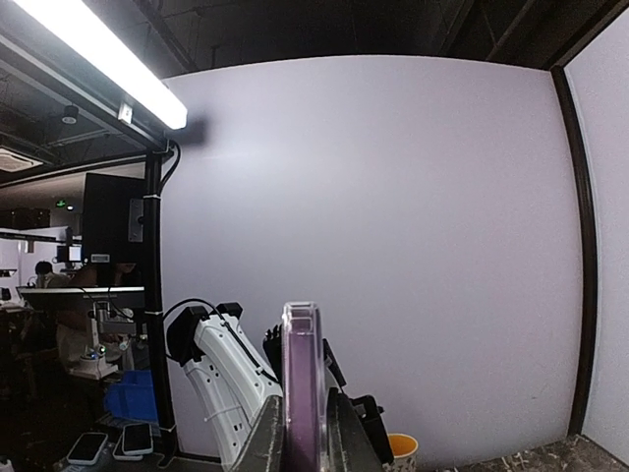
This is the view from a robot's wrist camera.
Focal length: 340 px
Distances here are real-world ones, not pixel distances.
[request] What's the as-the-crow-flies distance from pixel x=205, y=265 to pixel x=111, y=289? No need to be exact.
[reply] About 31 cm
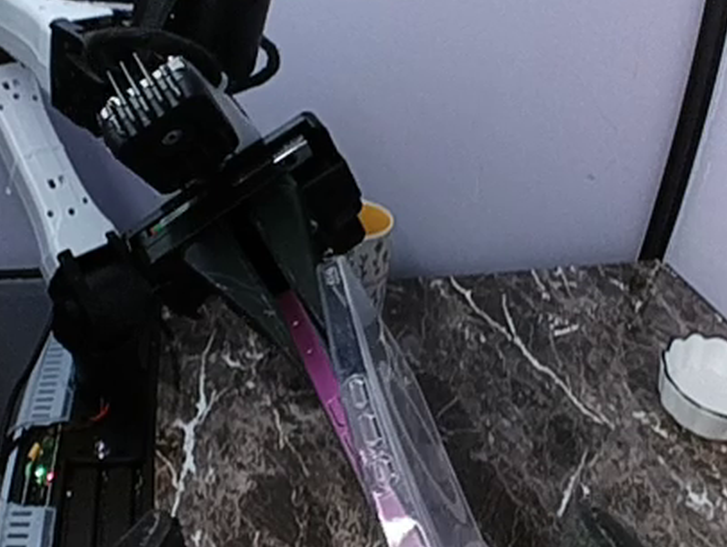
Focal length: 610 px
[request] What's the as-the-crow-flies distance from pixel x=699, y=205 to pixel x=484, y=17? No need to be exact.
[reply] About 44 cm
